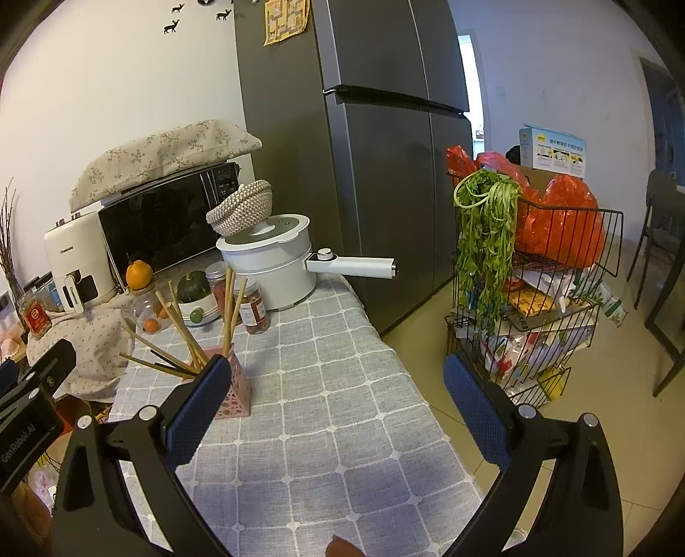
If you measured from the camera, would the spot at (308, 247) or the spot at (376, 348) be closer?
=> spot at (376, 348)
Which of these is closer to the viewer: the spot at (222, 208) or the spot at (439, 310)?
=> spot at (222, 208)
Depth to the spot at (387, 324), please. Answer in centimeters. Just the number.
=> 93.6
